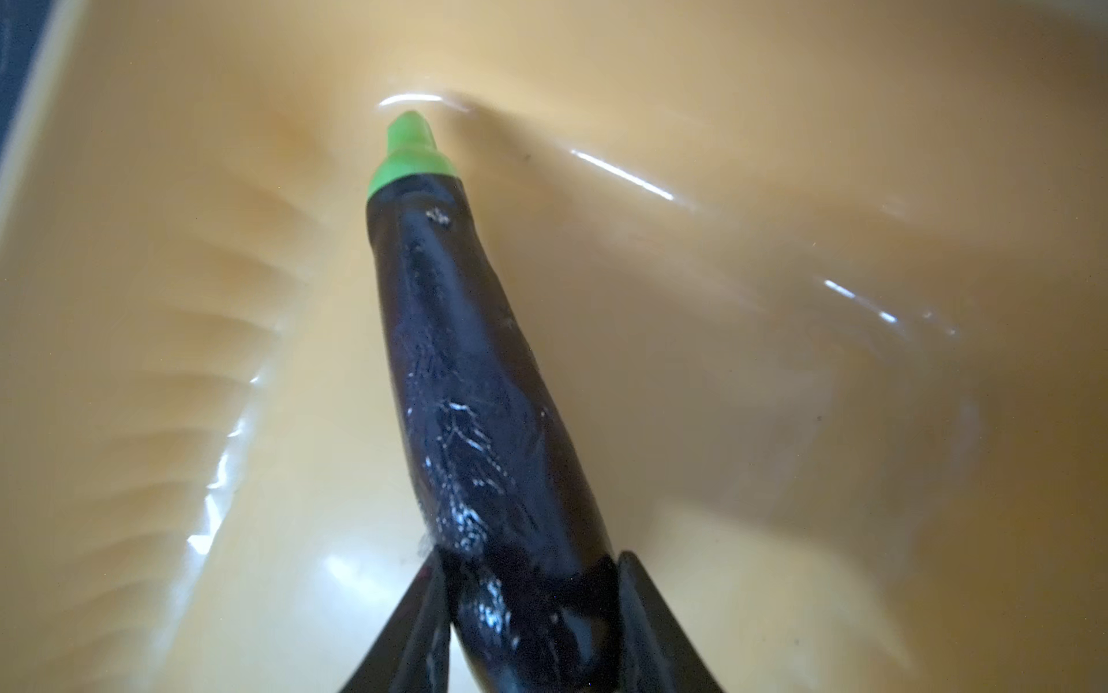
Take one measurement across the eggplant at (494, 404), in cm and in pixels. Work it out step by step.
Real size: about 3.2 cm
Endpoints: (402, 432), (547, 389)
Size in the image = sqrt((547 - 402)^2 + (432 - 389)^2) = 151 px
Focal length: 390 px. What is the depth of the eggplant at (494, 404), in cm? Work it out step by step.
Distance = focal length * real size / size in the image = 390 * 3.2 / 151 = 8.3 cm
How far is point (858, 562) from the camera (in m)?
0.109
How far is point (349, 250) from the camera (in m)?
0.136
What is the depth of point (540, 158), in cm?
12.0
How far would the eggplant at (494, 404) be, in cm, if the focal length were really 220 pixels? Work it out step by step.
Distance = focal length * real size / size in the image = 220 * 3.2 / 151 = 4.7 cm
